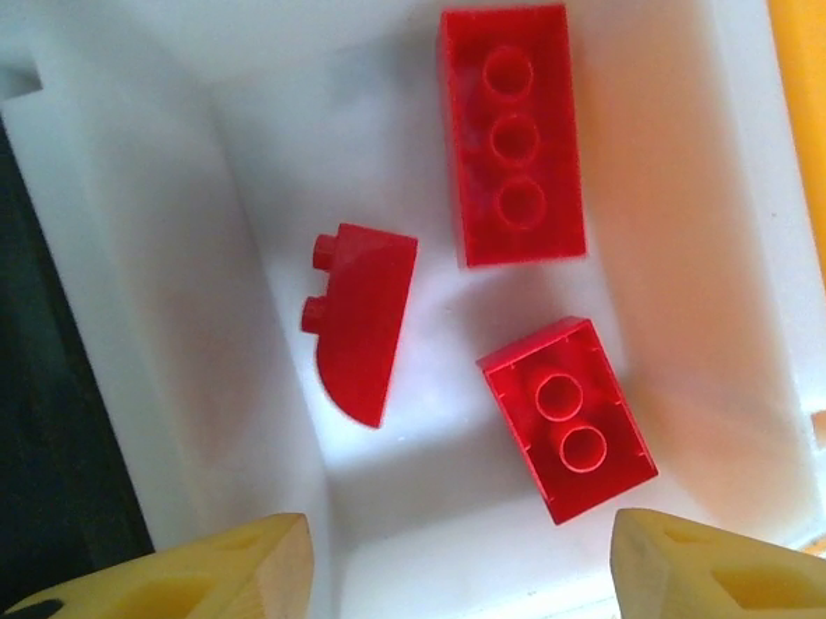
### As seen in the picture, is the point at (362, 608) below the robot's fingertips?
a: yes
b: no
a

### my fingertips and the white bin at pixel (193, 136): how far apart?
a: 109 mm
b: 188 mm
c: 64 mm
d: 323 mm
a

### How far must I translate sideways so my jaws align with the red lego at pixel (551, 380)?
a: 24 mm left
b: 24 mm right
b

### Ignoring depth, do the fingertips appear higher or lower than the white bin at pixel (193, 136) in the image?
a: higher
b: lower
b

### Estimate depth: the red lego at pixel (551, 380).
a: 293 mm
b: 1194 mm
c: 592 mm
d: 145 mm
d

